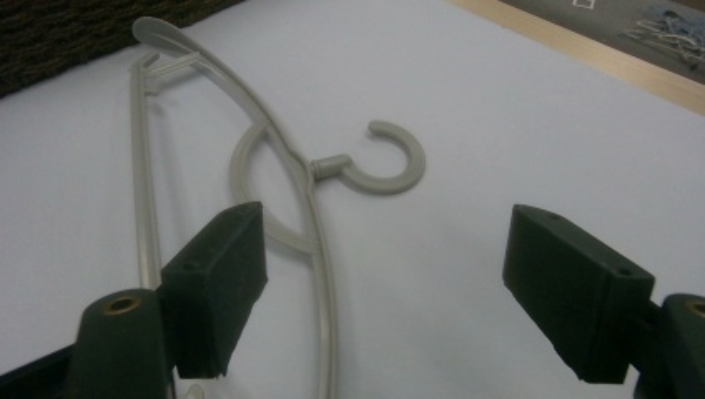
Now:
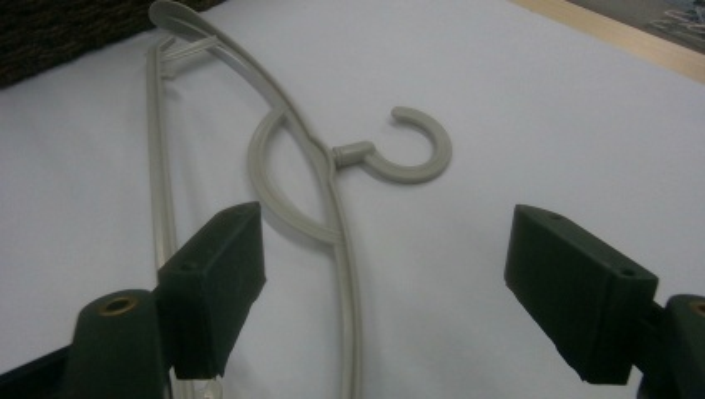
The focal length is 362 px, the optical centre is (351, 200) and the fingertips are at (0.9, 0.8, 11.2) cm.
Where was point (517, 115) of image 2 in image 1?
[489, 128]
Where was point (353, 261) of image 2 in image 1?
[331, 270]
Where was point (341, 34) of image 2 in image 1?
[321, 49]
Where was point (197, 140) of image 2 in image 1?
[180, 154]
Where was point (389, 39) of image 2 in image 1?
[367, 54]
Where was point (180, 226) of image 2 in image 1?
[164, 239]
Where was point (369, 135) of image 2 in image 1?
[347, 148]
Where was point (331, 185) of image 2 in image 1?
[310, 197]
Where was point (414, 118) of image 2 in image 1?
[390, 132]
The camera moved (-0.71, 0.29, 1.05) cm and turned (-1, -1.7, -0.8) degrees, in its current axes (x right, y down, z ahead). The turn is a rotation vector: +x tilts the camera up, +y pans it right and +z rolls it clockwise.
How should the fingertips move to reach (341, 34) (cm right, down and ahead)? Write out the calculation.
In image 1: (321, 49)
Lens distortion: small
With the camera's turn undone = (321, 49) rotated by (1, 1.7, 0.8) degrees = (334, 41)
Disparity in x = 334 - 341 = -7 px, too small to triangulate
Depth by eye: about 32.2 cm
Right of the camera: about -0.8 cm
Down from the camera: about -14.9 cm
Offset = (right, down, depth) - fingertips = (-0.8, -14.9, 32.2) - (0.9, 0.8, 11.2) = (-1.7, -15.7, 21.0) cm
Between the fingers? no
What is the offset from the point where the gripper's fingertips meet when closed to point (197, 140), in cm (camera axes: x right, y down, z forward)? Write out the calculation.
In image 1: (180, 154)
Lens distortion: small
With the camera's turn undone = (180, 154) rotated by (1, 1.7, 0.8) degrees = (193, 146)
Disparity in y = 146 - 140 = 6 px, too small to triangulate
Depth by eye: about 24.6 cm
Right of the camera = (x - centre x) * depth / focal length = (197 - 351) * 24.6 / 362 = -10.5 cm
Down from the camera = (y - centre y) * depth / focal length = (140 - 200) * 24.6 / 362 = -4.1 cm
Offset = (right, down, depth) - fingertips = (-10.5, -4.1, 24.6) - (0.9, 0.8, 11.2) = (-11.4, -4.9, 13.4) cm
Between the fingers? no
